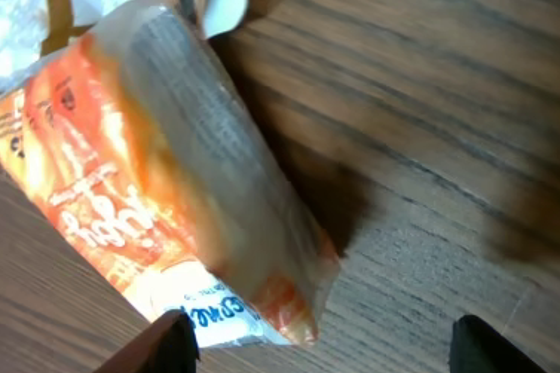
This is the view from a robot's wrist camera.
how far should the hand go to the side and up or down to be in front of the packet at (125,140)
Left by 0.036 m, up by 0.040 m.
